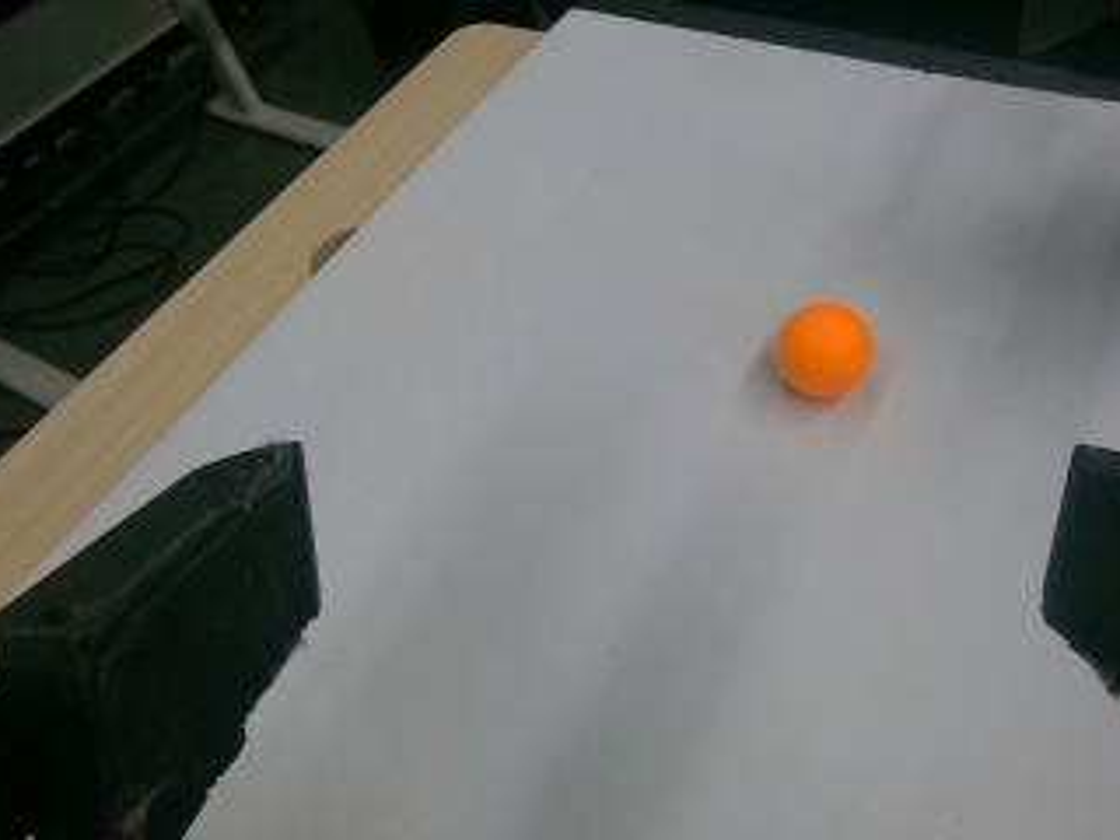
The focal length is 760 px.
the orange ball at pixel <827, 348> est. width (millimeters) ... 37
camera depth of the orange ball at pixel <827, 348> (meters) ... 0.31
